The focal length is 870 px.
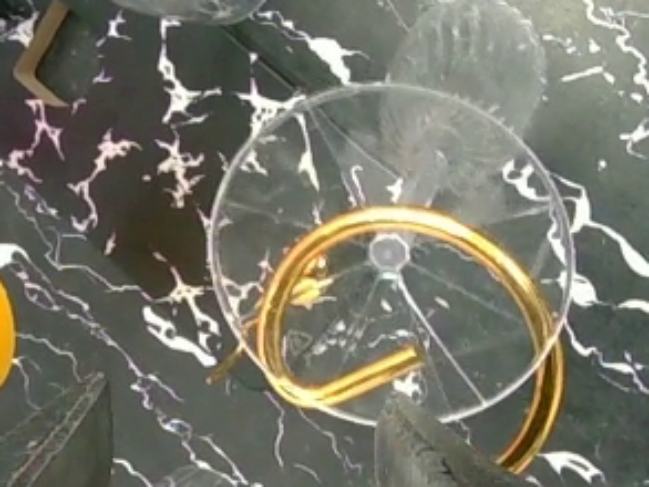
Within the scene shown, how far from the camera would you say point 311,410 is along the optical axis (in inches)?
18.49

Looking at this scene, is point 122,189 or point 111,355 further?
point 111,355

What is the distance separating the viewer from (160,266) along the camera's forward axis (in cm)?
46.4

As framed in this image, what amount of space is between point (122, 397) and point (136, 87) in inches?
7.18

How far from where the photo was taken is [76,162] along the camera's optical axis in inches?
18.54

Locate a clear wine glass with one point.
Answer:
(395, 240)

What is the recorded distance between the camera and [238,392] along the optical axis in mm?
482

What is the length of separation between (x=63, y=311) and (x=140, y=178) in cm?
10.8

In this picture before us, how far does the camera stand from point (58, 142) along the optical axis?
18.61 inches

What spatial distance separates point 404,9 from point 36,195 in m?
0.237

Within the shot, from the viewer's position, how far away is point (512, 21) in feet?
1.342

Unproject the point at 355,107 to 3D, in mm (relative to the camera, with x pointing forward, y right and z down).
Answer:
(432, 14, -66)

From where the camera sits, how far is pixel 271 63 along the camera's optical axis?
43.7 cm

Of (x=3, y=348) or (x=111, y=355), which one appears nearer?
(x=3, y=348)

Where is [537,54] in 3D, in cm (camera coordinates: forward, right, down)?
(40.7, 9.5, -8.5)

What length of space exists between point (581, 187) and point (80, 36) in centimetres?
26.5

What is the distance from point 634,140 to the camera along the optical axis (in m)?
0.402

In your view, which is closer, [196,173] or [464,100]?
[464,100]
